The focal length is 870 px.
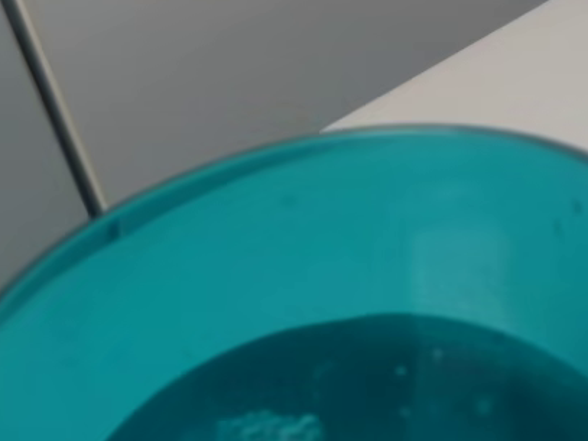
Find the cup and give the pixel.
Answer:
(334,273)

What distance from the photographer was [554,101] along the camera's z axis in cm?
31.2

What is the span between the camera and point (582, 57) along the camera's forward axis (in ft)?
1.110

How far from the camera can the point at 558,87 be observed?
320 millimetres

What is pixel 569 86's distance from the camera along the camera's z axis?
0.320 meters
